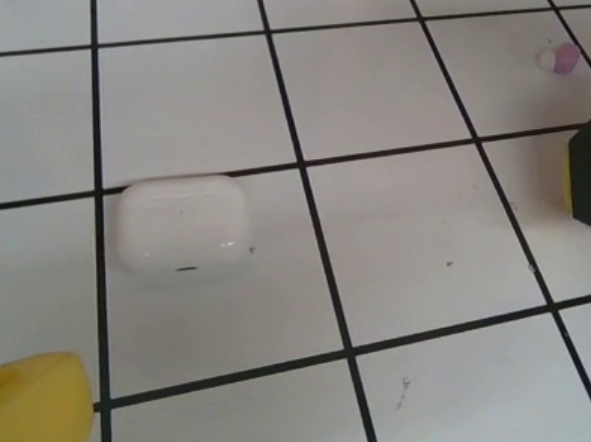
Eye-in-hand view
Question: Any idea how wide the white charging case is? A rough figure will do.
Answer: 6 cm.

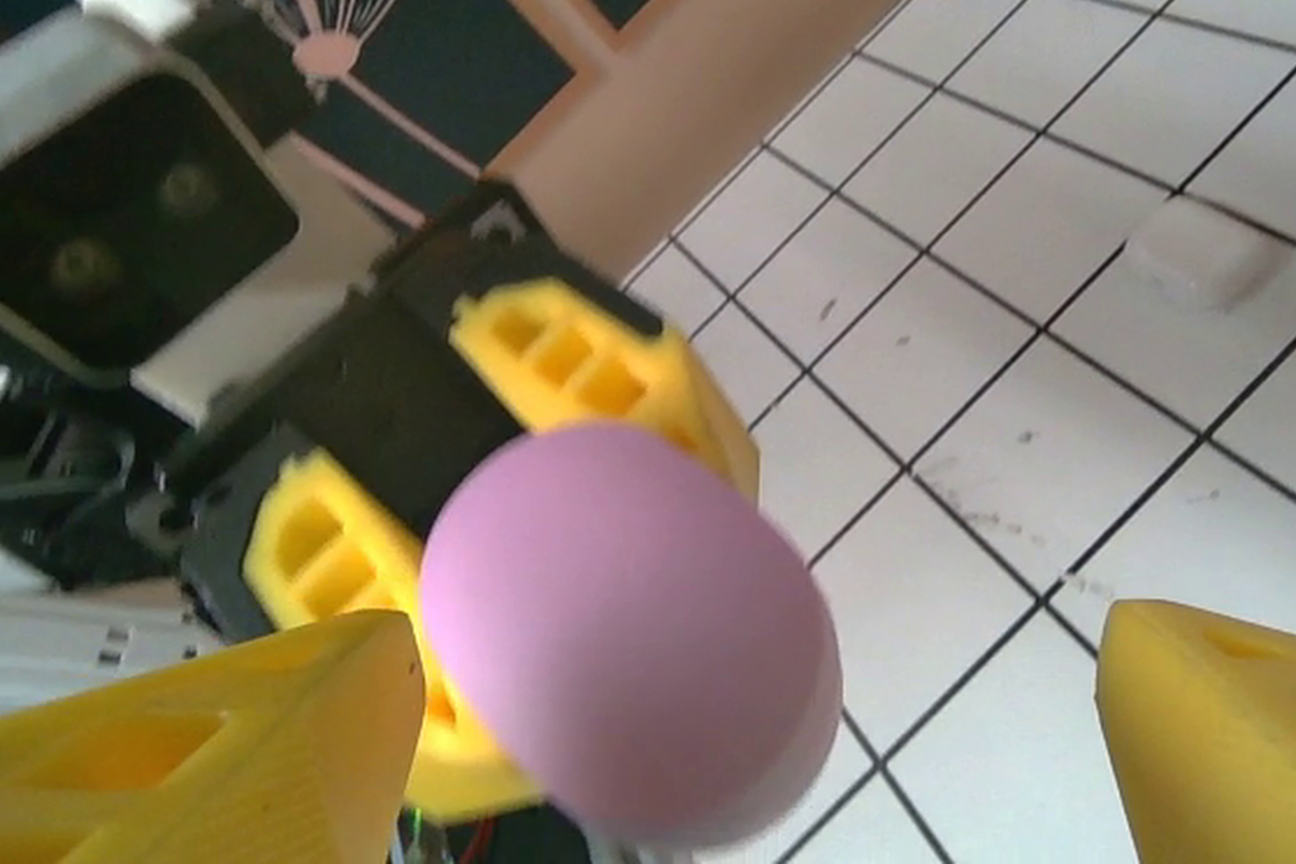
Question: Any idea how wide the case is? A rough figure will do.
Answer: 4 cm.

